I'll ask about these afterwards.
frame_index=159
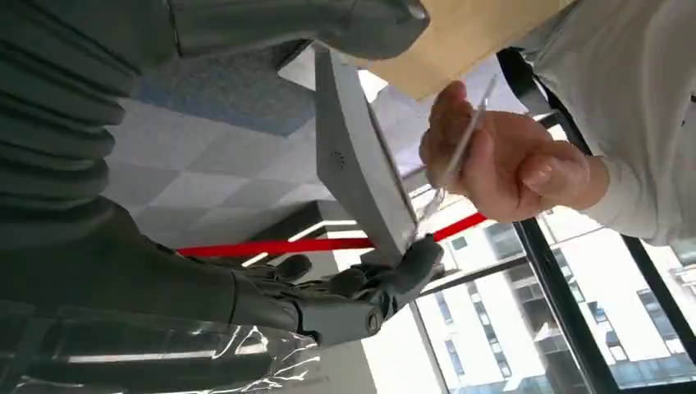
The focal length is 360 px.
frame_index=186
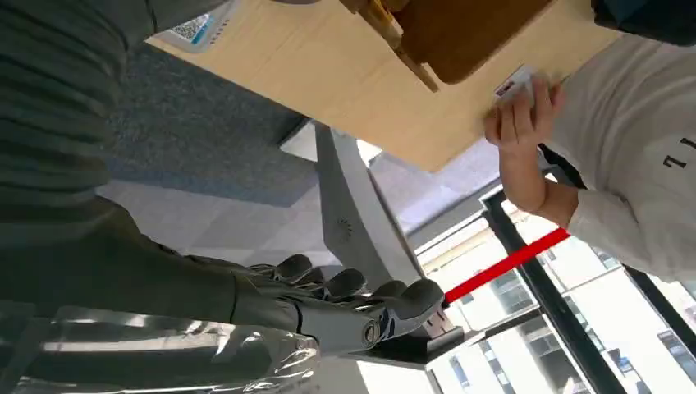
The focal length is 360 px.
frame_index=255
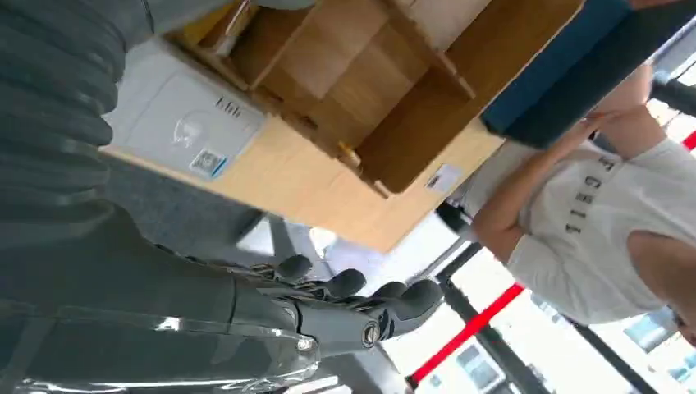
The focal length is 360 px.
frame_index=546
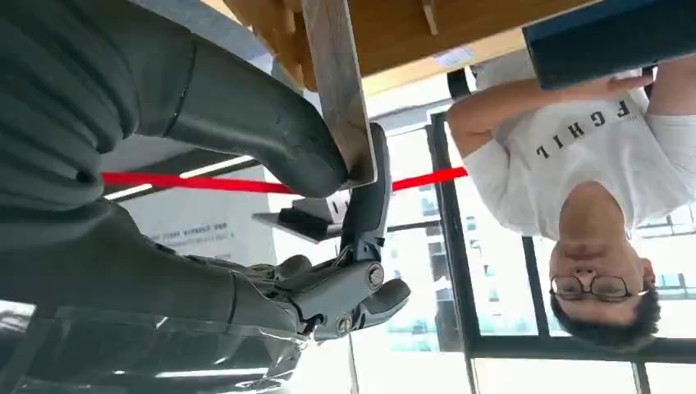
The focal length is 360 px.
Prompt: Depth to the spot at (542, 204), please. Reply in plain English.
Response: About 0.87 meters from the camera.

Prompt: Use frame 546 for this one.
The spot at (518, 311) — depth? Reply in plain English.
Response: Roughly 3.45 meters from the viewpoint.

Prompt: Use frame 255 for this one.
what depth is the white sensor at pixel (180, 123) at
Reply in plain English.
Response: Roughly 0.26 meters from the viewpoint.

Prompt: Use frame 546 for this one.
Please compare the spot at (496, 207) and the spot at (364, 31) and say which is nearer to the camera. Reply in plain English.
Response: That would be the spot at (364, 31).

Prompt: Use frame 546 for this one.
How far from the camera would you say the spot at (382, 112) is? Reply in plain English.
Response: 3.69 meters, roughly.

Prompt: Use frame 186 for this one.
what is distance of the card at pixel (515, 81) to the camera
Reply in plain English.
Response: The card at pixel (515, 81) sits about 0.49 meters away.

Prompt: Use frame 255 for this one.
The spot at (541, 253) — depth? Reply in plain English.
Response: About 0.91 meters from the camera.

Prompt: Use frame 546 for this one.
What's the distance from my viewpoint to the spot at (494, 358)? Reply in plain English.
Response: I'd estimate 3.42 meters.

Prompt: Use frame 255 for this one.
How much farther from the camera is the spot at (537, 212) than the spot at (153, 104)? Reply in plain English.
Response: My estimate is 0.68 meters.

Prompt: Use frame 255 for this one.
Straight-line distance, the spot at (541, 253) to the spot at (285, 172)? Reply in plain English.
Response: Close to 0.78 meters.

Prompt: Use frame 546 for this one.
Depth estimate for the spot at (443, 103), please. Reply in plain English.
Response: 3.73 meters, roughly.

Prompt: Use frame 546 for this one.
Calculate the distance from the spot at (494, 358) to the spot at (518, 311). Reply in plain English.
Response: Roughly 0.51 meters in a straight line.

